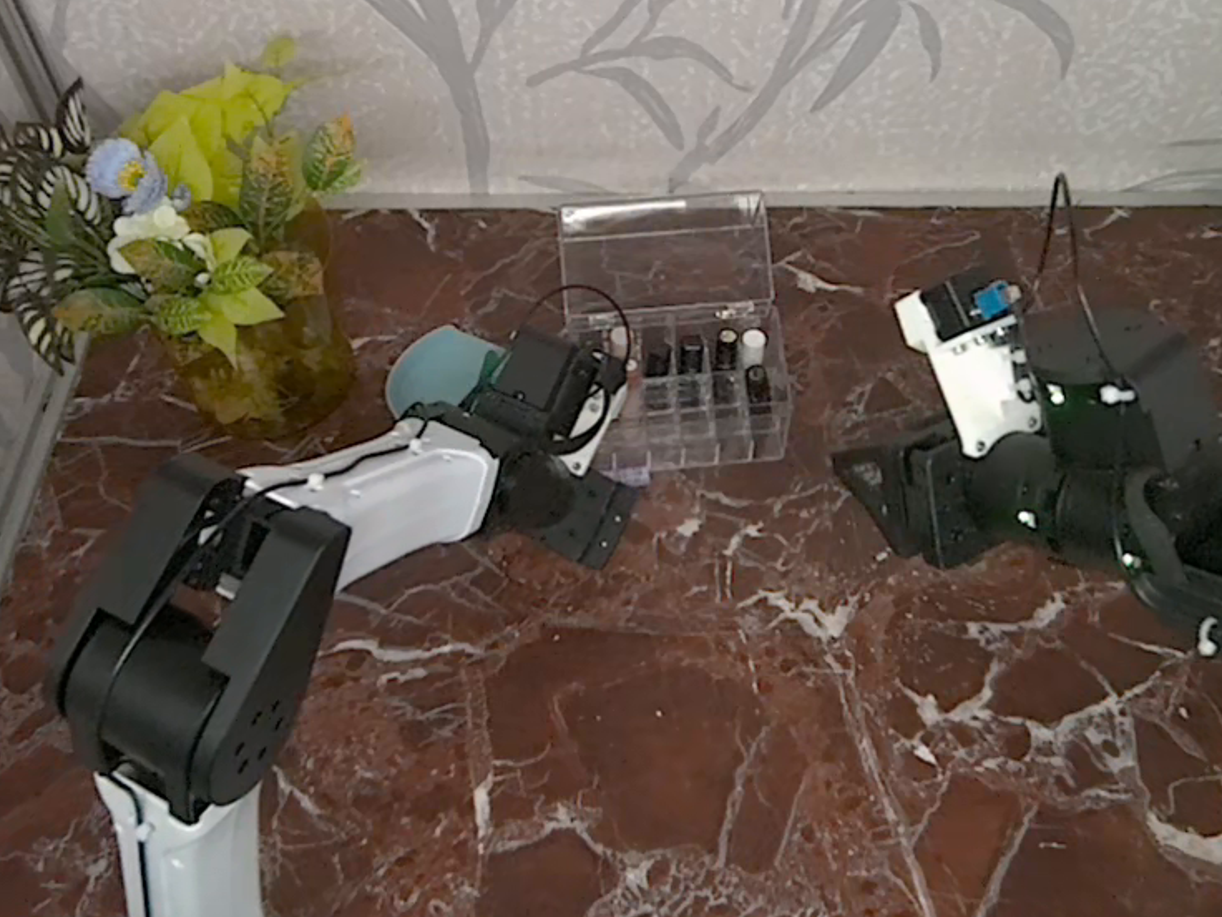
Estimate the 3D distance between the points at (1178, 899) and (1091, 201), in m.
0.676
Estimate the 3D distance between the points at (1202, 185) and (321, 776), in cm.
102.0
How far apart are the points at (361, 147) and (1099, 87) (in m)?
0.725
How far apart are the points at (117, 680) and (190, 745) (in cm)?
4.3
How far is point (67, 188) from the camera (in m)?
0.907
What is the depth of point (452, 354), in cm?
109.3
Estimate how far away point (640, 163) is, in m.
1.242
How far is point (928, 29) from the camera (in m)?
1.126
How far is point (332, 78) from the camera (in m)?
1.165
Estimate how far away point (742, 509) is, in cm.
101.2
